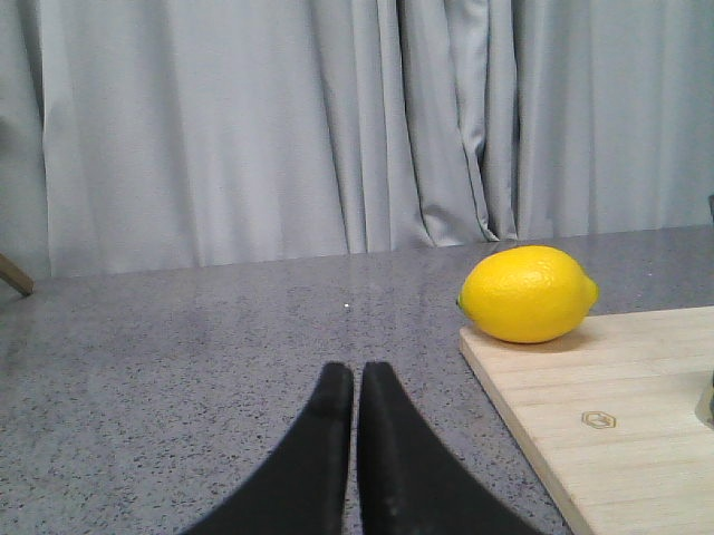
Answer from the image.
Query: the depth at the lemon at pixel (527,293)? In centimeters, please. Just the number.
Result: 35.6
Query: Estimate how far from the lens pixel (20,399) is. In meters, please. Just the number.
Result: 0.391
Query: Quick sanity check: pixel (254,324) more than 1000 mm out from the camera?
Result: no
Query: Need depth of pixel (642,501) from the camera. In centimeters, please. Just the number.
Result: 23.1
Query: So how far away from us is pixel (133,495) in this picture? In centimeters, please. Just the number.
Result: 28.3
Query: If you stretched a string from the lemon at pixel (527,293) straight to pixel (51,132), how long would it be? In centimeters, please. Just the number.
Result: 57.2
